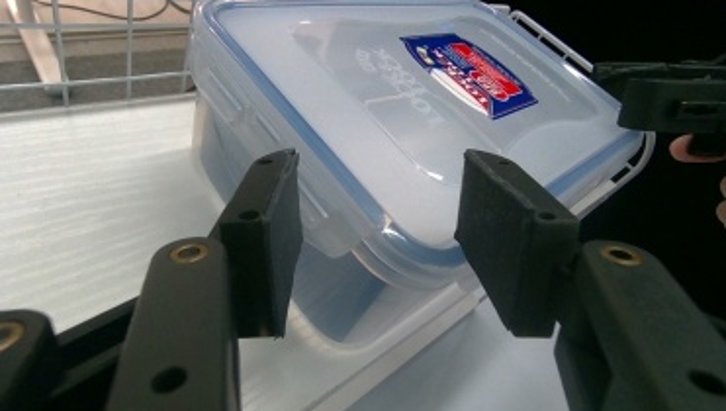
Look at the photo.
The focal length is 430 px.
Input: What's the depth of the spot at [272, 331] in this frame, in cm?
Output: 8.0 cm
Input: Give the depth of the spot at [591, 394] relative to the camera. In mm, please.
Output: 69 mm
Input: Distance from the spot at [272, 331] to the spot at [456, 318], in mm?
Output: 373 mm
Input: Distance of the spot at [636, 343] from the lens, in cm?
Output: 5.8 cm
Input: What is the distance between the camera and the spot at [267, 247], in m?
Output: 0.075 m
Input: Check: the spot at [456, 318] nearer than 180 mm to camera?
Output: No
